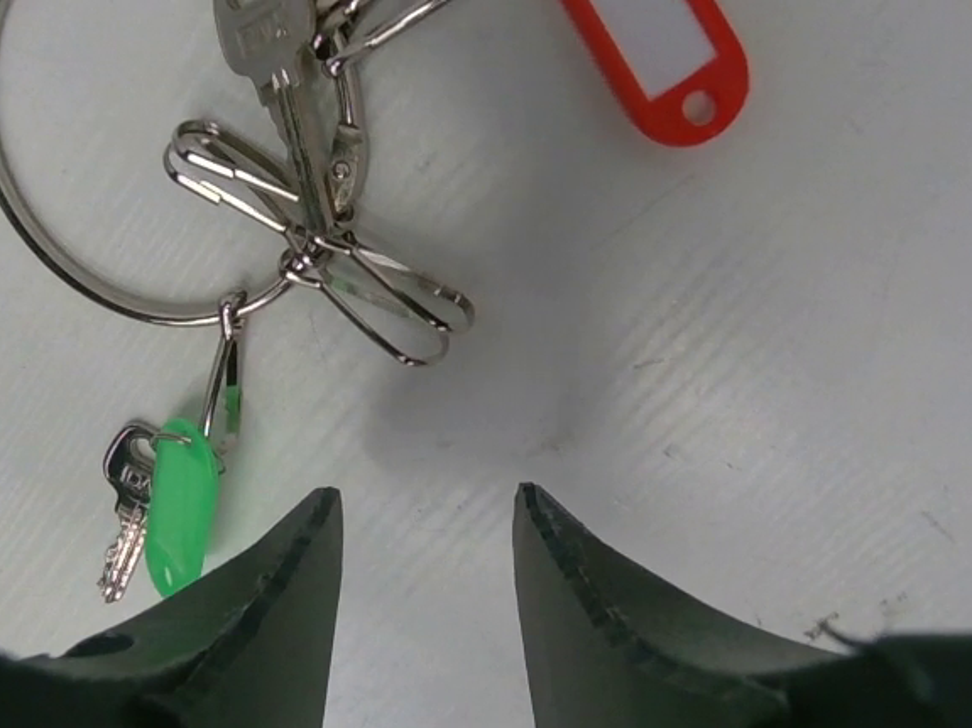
Would a hand coming straight in from the left edge of the frame pass the plain silver key at (x=124, y=463)'s horizontal position before reaching the red-tagged key at (x=661, y=43)'s?
yes
Starting at the plain silver key at (x=124, y=463) and applying the offset to the red-tagged key at (x=661, y=43) twice, on which side of the red-tagged key at (x=661, y=43) do you land, right or left?
right
With y pointing up, when moving the mouse from the plain silver key at (x=124, y=463) to the red-tagged key at (x=661, y=43), is the vertical offset negative or positive?
positive
Tearing strips off a print of this image starting at its top, which of the plain silver key at (x=124, y=463) or the red-tagged key at (x=661, y=43) is torn away first?
the red-tagged key
